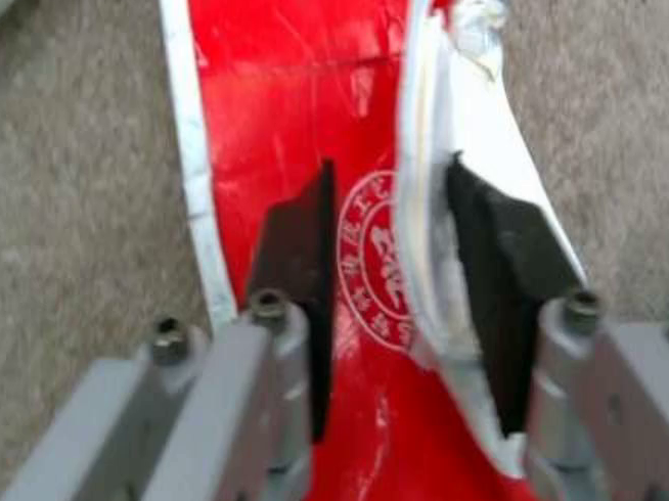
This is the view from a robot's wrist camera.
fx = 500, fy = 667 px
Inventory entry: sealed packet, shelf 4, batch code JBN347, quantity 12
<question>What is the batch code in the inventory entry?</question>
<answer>JBN347</answer>
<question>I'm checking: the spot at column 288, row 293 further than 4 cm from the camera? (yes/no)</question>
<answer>Yes</answer>
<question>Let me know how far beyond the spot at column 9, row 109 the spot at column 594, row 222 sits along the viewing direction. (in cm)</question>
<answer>Roughly 3.9 cm</answer>
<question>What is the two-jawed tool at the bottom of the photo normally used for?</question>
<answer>Gripping and picking up objects</answer>
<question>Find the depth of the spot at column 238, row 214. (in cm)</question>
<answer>Roughly 13.9 cm</answer>
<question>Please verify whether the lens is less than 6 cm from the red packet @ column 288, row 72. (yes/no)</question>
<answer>No</answer>
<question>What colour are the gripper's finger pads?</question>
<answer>Black</answer>
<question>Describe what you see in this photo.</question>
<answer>A gripper with grey links and dark finger pads reaches over a shiny red packet with silvery-white edges. The packet has a round white emblem with writing on it, and it lies on a plain, speckled grey-brown surface.</answer>
